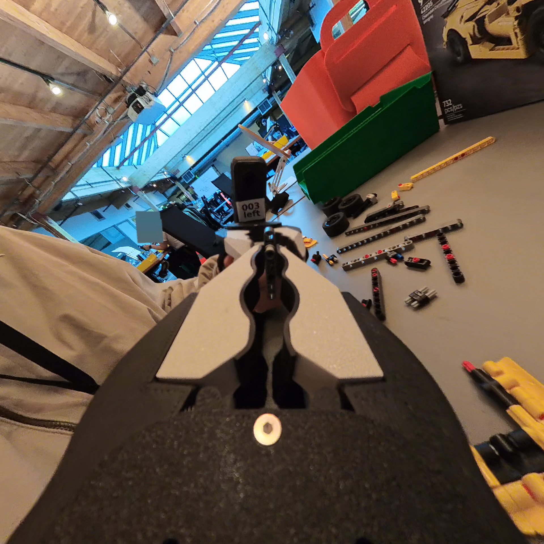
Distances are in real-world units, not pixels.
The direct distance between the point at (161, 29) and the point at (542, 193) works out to 517.9cm.
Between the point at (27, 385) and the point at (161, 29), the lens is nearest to the point at (27, 385).
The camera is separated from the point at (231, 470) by 4.4cm.
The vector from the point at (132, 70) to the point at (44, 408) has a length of 560.9cm.
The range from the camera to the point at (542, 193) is 21.0cm.
